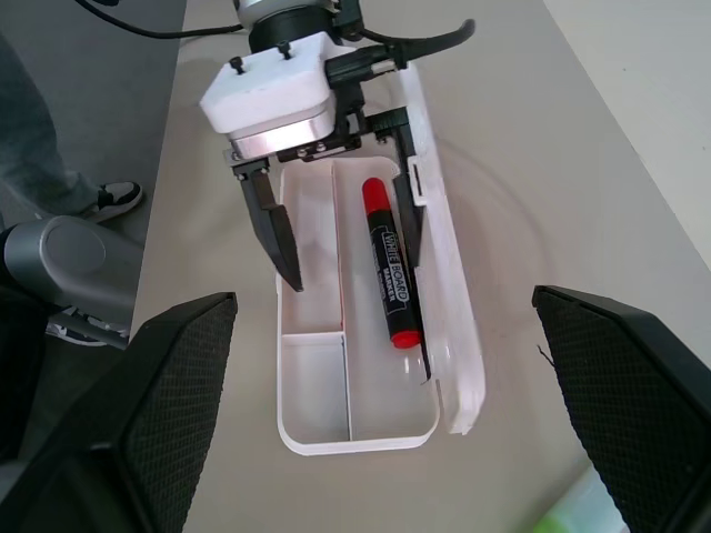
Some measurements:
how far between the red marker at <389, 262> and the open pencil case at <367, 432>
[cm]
around 10.1 cm

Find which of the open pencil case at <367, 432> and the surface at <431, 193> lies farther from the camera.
the open pencil case at <367, 432>

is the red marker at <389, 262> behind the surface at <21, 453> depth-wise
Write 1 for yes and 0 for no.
0

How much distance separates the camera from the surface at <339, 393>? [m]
around 0.249 m

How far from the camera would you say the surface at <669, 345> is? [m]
around 0.068 m

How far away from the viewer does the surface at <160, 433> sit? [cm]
around 6.3 cm

